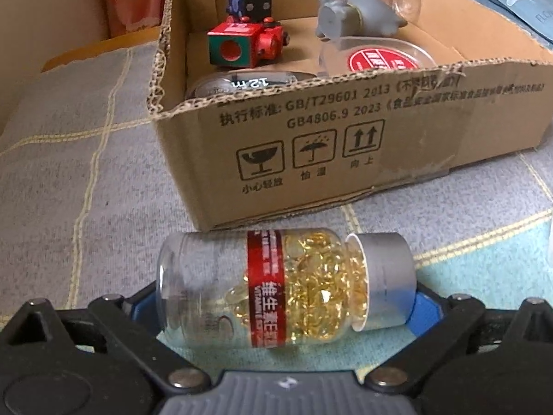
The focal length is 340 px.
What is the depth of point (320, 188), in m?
0.172
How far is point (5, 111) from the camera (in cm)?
31.5
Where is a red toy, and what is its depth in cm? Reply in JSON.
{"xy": [239, 44], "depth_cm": 23.1}
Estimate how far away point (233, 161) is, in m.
0.141
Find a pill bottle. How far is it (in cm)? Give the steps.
Pixel: (290, 285)
Endpoints: (284, 229), (288, 344)
Size in pixels = √((288 − 284)² + (344 − 229)²) = 115 px
Real size ≈ 4.0 cm
Distance = focal length × real size ÷ size in pixels = 340 × 4.0 ÷ 115 = 11.8 cm
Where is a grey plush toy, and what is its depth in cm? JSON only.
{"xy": [364, 15], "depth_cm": 25.8}
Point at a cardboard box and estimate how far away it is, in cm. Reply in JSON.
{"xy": [241, 159], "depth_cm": 14.2}
